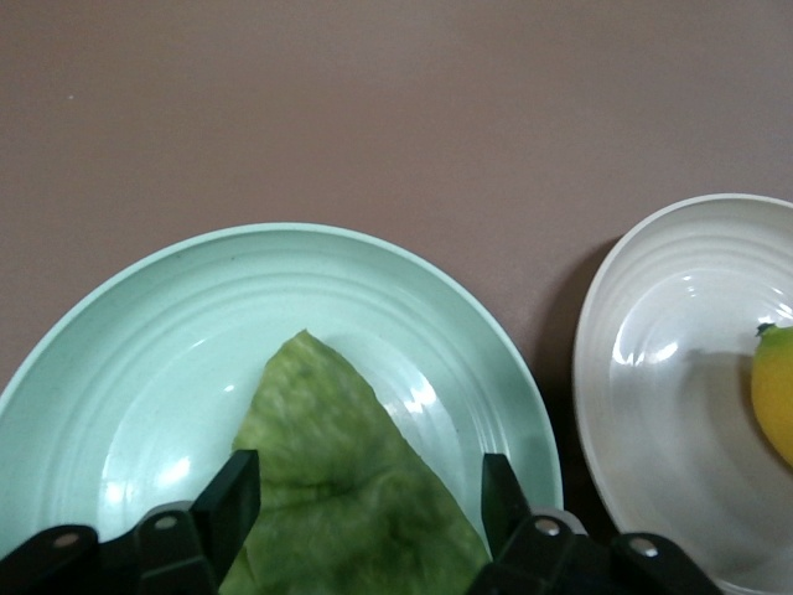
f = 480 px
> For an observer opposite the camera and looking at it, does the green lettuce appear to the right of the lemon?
yes
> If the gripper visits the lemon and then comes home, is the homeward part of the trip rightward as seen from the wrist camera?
no
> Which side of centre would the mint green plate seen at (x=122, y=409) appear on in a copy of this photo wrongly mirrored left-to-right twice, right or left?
left
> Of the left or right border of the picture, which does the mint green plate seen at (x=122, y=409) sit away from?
right
